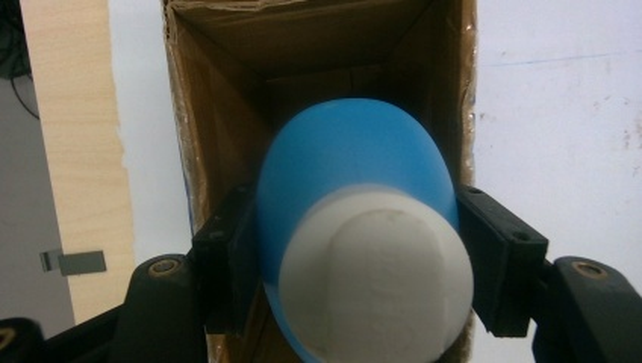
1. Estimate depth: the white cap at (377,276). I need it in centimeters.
6.0
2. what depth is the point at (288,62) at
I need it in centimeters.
20.5
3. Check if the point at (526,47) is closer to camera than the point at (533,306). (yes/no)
no
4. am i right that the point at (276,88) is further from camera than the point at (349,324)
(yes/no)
yes
